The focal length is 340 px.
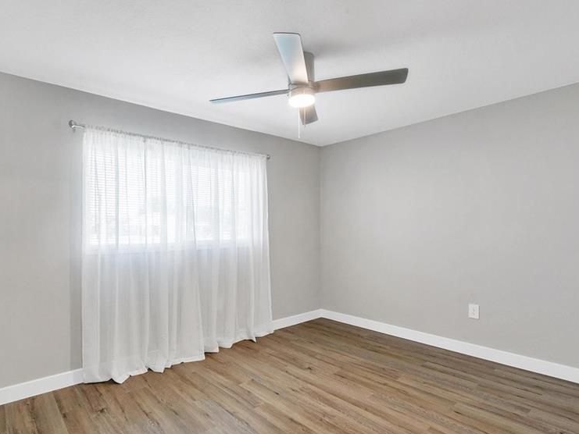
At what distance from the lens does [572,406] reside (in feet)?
8.51

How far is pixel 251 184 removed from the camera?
3.89 metres

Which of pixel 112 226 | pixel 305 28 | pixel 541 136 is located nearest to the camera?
pixel 305 28

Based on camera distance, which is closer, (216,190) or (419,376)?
(419,376)

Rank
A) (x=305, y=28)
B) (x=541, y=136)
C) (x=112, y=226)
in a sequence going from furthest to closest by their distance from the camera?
(x=541, y=136), (x=112, y=226), (x=305, y=28)

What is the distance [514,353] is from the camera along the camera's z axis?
329cm

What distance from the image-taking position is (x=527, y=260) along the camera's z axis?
3.27 m

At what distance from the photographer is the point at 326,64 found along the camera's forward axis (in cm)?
247

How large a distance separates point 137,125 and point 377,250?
3.06m

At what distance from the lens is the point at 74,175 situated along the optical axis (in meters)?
2.56

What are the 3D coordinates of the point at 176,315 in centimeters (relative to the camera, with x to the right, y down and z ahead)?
(-108, 94, 304)

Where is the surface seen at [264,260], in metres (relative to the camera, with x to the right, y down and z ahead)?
(-0.32, 0.52, 3.95)

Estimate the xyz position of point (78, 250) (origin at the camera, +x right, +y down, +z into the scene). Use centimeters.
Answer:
(-173, 28, 255)

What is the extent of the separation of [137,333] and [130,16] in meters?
2.38

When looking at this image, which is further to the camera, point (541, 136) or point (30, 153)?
point (541, 136)

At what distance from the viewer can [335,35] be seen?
2.12 m

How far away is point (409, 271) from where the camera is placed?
4003mm

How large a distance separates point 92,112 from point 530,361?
14.3 feet

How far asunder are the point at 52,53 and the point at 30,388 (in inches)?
94.6

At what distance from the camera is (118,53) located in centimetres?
214

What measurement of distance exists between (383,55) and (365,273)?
2.69 metres

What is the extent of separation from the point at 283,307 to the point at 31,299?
2.77 m

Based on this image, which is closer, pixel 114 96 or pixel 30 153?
pixel 30 153
